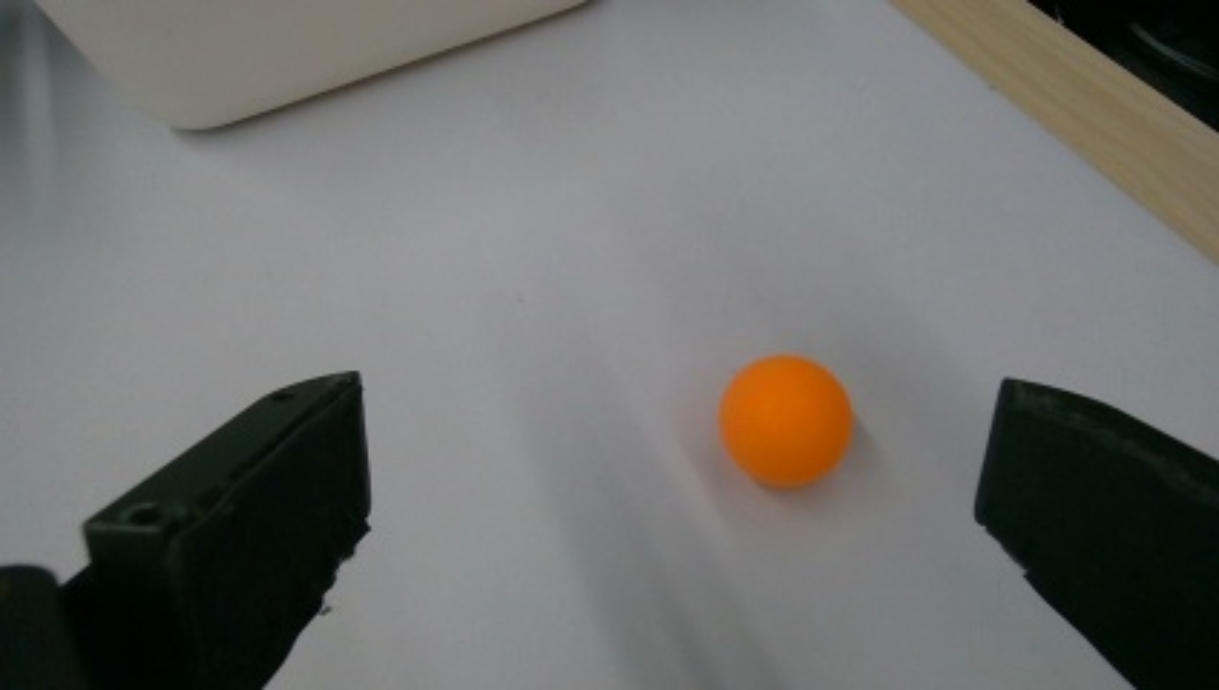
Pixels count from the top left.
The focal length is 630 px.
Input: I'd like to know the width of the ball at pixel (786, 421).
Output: around 4.0 cm
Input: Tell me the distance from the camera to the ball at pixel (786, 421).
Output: around 18.1 cm
